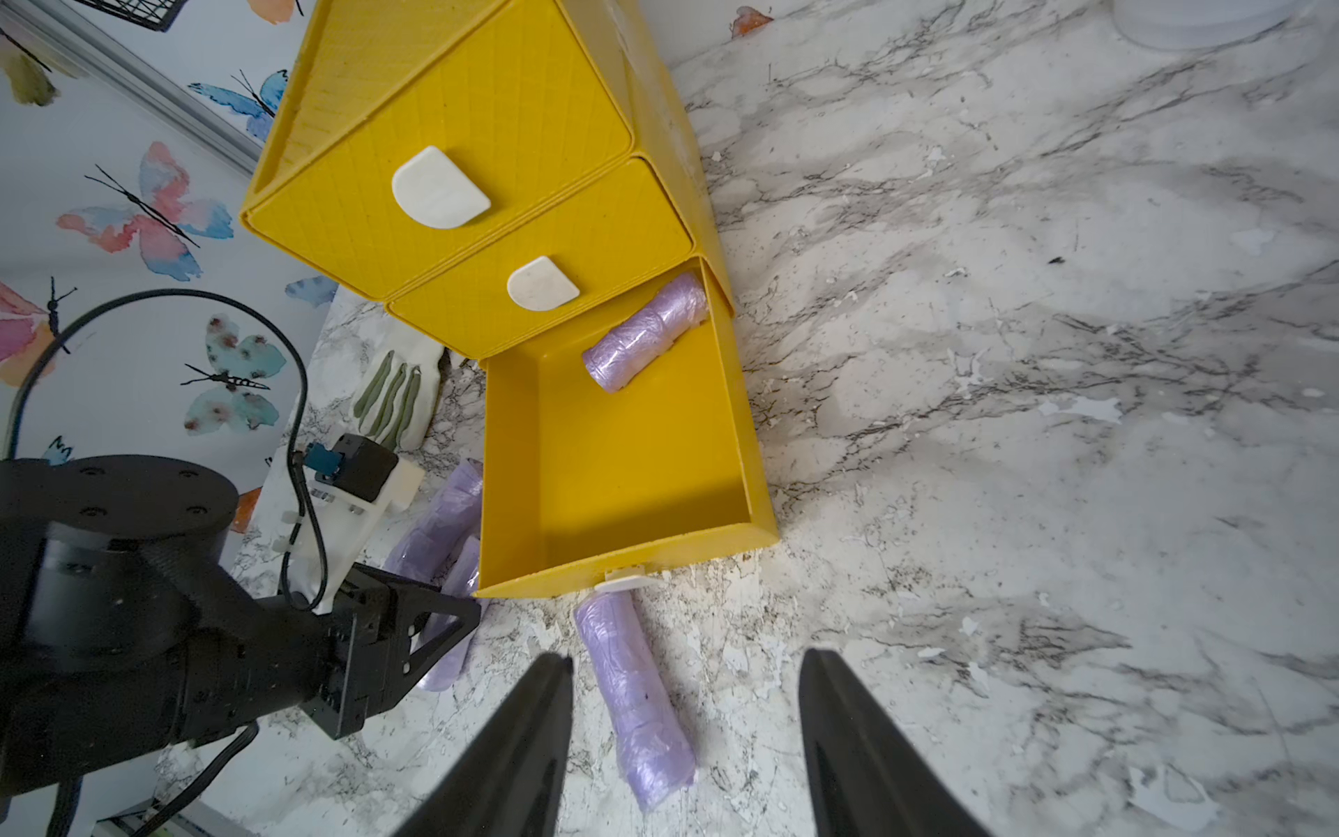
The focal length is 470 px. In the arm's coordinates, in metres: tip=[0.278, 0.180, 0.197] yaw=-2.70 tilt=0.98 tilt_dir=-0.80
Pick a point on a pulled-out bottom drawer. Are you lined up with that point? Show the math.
Pulled-out bottom drawer: pixel (625, 478)
Spot straight below the gripper: (827, 667)
Gap right in the picture ≈ -0.126 m
Gap up in the picture ≈ 0.113 m
Picture right, in the arm's axes = (cos(yaw), sin(yaw)) = (cos(-2.70), sin(-2.70)) = (-0.904, -0.427)
Picture up, in the arm's axes = (-sin(yaw), cos(yaw)) = (0.427, -0.904)
Move = gap right · picture right + gap up · picture up = -0.126 · (-0.904, -0.427) + 0.113 · (0.427, -0.904) = (0.162, -0.048) m
Goal = tip + move = (0.278, 0.180) + (0.162, -0.048) = (0.440, 0.132) m
Distance to move = √(0.162² + (-0.048)²) = 0.169 m
Lined up (within 0.02 m)? 0.169 ≥ 0.02, so no
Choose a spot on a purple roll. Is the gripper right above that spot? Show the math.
Purple roll: pixel (648, 333)
Spot straight below the gripper: (827, 667)
Gap right in the picture ≈ -0.090 m
Gap up in the picture ≈ 0.198 m
Picture right, in the arm's axes = (cos(yaw), sin(yaw)) = (cos(-2.70), sin(-2.70)) = (-0.904, -0.427)
Picture up, in the arm's axes = (-sin(yaw), cos(yaw)) = (0.427, -0.904)
Move = gap right · picture right + gap up · picture up = -0.090 · (-0.904, -0.427) + 0.198 · (0.427, -0.904) = (0.166, -0.141) m
Goal = tip + move = (0.278, 0.180) + (0.166, -0.141) = (0.444, 0.039) m
Distance to move = √(0.166² + (-0.141)²) = 0.218 m
Lined up (within 0.02 m)? 0.218 ≥ 0.02, so no
